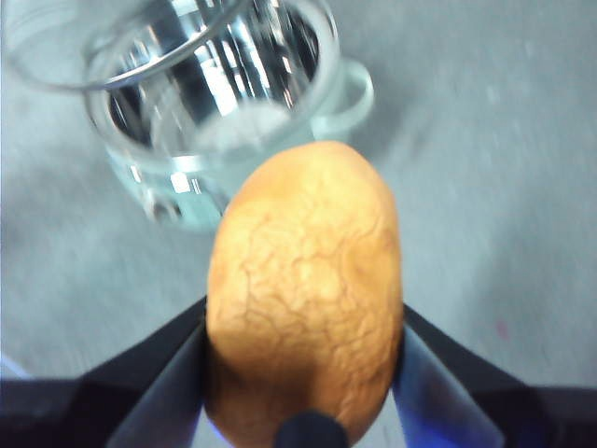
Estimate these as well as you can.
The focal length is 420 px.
depth at the orange-brown potato at <303, 290>	8.7 centimetres
the spot at <12, 59> or the pot at <225, 122> farther away	The spot at <12, 59>
the spot at <133, 385> to the spot at <147, 49> straight line	42.1 centimetres
the spot at <147, 49> distance to camera	42.4 centimetres
